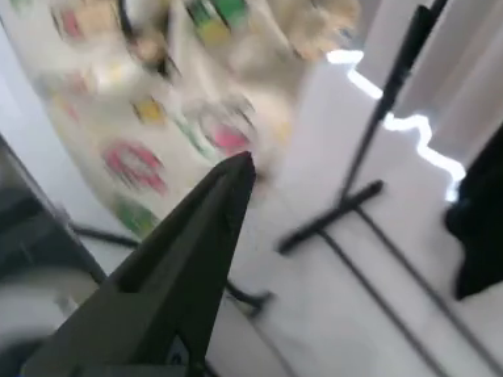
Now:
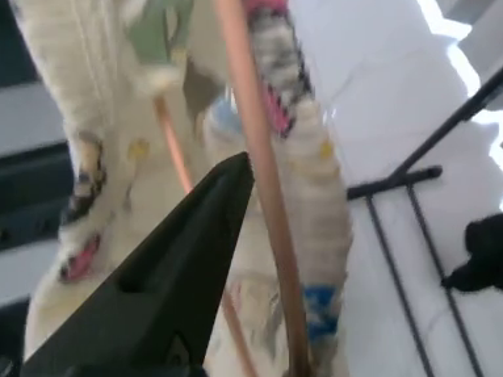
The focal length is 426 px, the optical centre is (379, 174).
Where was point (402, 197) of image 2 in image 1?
[354, 220]
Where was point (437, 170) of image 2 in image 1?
[379, 184]
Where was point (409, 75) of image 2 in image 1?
[321, 109]
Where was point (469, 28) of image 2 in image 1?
[362, 52]
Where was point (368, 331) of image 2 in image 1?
[367, 360]
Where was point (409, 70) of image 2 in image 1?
[319, 104]
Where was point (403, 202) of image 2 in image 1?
[357, 224]
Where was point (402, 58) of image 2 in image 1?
[309, 96]
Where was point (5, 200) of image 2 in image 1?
out of view
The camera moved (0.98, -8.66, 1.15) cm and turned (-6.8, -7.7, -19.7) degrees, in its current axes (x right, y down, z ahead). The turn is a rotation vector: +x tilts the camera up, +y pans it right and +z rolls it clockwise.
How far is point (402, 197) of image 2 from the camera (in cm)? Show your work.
In image 1: (354, 220)
Lens distortion: small
Without the rotation = (354, 220) rotated by (6.8, 7.7, 19.7) degrees = (405, 169)
Parallax in y = 169 − 197 = -28 px
Pixels from centre = 169 − 174 = -5 px
Depth = (focal length × move down − pixels from centre × move ahead) / parallax = (426 × (-8.66) − (-5) × 1.15) / (-28) = (-3689.16 − (-5.75)) / (-28) = -3683.41 / (-28) = 131.6 cm
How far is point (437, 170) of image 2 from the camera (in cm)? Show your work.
In image 1: (379, 184)
Lens distortion: small
Without the rotation = (379, 184) rotated by (6.8, 7.7, 19.7) degrees = (441, 143)
Parallax in y = 143 − 170 = -27 px
Pixels from centre = 143 − 174 = -31 px
Depth = (focal length × move down − pixels from centre × move ahead) / parallax = (426 × (-8.66) − (-31) × 1.15) / (-27) = (-3689.16 − (-35.65)) / (-27) = -3653.51 / (-27) = 135.3 cm
